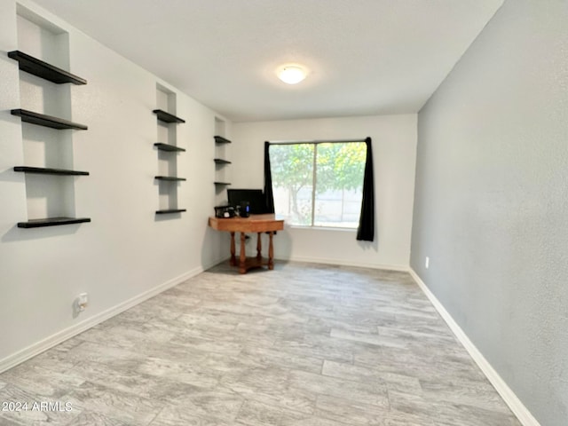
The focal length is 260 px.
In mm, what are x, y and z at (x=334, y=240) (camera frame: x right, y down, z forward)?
(801, 432, 4141)

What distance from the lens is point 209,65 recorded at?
7.98 feet

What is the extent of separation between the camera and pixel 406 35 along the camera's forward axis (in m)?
1.92

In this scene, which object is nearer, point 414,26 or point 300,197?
point 414,26

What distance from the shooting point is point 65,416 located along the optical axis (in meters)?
1.26

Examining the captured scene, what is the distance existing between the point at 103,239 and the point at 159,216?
0.66 metres

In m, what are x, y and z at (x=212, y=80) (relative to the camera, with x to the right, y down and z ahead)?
(-0.76, -1.41, 2.76)

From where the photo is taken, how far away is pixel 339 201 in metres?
4.15

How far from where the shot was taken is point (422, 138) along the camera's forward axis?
3.46m

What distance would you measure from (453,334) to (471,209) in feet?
3.28

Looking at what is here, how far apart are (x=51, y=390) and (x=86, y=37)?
7.86 feet

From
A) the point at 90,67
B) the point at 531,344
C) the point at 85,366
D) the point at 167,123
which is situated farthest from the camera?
the point at 167,123

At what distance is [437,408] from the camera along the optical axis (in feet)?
4.39

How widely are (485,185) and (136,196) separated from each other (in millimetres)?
2876

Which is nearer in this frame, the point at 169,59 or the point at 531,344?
the point at 531,344

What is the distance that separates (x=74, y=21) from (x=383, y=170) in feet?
12.1

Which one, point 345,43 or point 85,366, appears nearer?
point 85,366

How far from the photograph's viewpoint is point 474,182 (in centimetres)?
190

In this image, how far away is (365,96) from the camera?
3109 mm

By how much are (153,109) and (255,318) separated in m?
2.30

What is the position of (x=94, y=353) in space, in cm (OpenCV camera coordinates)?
(-128, 95, 176)

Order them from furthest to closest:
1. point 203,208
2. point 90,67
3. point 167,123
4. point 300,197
point 300,197 → point 203,208 → point 167,123 → point 90,67

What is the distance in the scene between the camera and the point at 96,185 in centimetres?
211
